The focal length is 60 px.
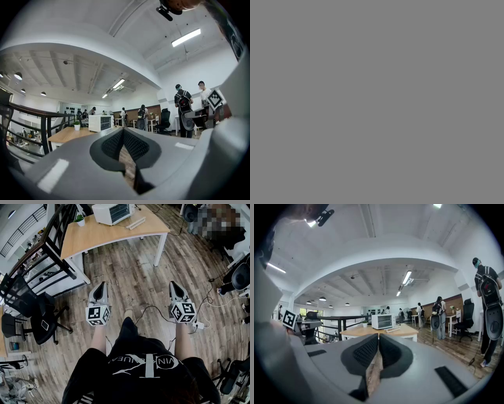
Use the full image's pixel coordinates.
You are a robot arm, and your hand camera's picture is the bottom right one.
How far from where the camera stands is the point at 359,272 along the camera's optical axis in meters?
3.212

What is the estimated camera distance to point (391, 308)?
5.376 m

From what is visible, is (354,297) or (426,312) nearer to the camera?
(426,312)

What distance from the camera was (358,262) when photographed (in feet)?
3.707

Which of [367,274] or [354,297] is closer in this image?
[367,274]

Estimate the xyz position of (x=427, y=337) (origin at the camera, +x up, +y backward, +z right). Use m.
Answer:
(-1.256, -1.680, 1.747)

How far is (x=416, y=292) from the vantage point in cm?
465.0

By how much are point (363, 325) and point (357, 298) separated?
504.5 cm

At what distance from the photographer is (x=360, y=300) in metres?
5.728

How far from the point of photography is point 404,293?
18.204 feet

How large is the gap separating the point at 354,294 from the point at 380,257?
559.6 cm

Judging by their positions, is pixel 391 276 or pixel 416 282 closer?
pixel 416 282

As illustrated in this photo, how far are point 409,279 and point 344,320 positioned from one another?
12.405 ft

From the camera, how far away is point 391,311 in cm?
533.8

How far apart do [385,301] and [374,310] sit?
1341mm

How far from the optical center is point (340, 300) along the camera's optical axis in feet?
19.154

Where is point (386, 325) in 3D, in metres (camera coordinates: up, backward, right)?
(-0.414, -1.119, 0.124)
